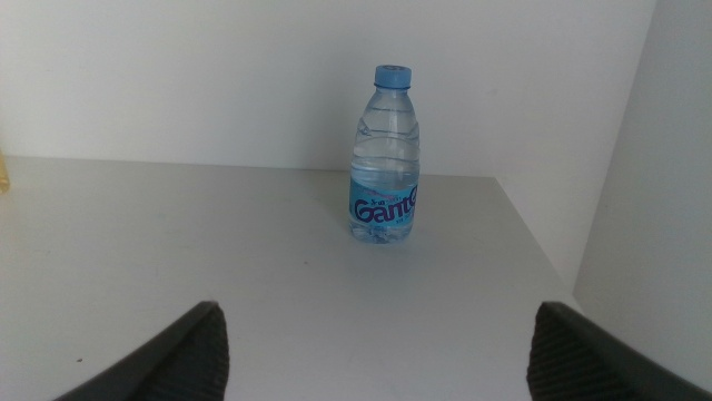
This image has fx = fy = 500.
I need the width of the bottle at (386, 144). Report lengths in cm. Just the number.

6.3

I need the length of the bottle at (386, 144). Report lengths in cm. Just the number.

16.9

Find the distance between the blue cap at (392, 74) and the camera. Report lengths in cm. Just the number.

45.9

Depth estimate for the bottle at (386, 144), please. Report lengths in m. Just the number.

0.470

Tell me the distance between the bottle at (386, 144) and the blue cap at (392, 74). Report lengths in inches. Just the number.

2.5

